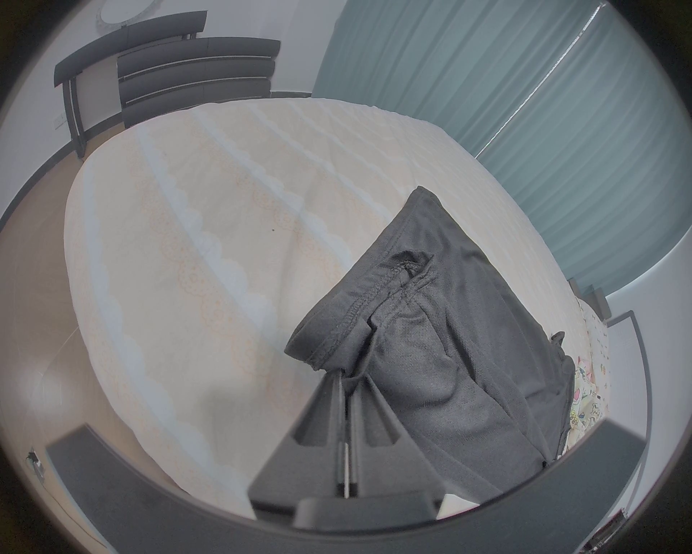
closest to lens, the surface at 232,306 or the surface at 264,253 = the surface at 232,306
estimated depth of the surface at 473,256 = 21.2 centimeters
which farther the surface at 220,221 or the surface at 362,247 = the surface at 362,247
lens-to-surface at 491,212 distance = 38.3 centimeters
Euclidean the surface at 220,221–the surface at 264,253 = 4.3 centimeters
